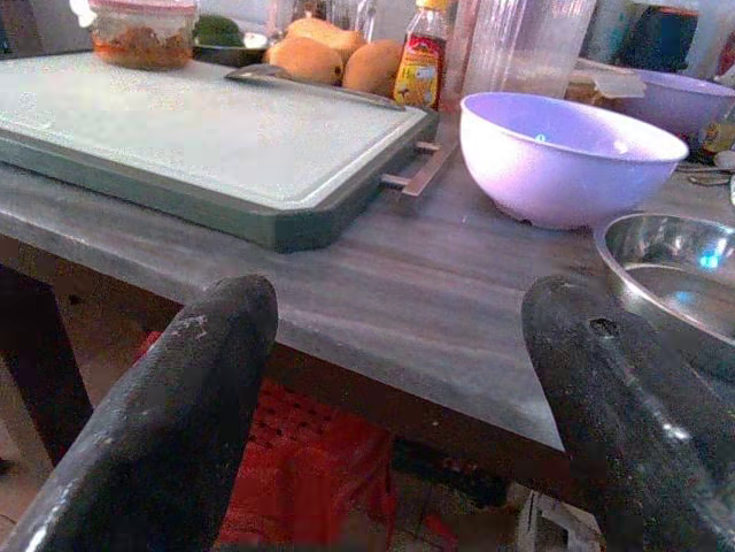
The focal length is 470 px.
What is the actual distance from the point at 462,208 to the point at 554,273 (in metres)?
0.083

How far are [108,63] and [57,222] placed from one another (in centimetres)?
27.7

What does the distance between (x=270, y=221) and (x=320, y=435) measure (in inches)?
11.08

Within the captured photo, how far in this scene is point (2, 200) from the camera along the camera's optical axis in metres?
0.252

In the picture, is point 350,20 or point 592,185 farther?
point 350,20

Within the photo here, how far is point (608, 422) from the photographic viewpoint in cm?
6.9

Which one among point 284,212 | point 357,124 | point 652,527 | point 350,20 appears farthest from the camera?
point 350,20

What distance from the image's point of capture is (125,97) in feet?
1.203

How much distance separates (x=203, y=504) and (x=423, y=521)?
2.899ft

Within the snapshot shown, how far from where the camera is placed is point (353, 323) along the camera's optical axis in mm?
204

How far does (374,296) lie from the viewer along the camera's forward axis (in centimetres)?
22.0

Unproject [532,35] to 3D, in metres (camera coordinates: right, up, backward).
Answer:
(0.137, 0.205, -0.391)

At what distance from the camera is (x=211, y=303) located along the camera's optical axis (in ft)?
0.266

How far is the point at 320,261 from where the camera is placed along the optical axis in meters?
0.239

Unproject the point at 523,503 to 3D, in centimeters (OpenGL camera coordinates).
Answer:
(27.8, -41.3, -84.7)

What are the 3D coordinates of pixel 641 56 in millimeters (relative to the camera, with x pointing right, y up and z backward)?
(366, 297, -624)

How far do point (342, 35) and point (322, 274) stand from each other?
1.361 feet

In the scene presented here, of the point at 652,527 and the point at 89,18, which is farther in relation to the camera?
the point at 89,18

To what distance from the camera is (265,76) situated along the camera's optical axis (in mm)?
468

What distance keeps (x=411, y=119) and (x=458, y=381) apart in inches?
11.91

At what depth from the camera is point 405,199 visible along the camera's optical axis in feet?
0.994

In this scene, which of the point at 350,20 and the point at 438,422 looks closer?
the point at 438,422

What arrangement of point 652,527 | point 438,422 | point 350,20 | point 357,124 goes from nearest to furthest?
1. point 652,527
2. point 438,422
3. point 357,124
4. point 350,20
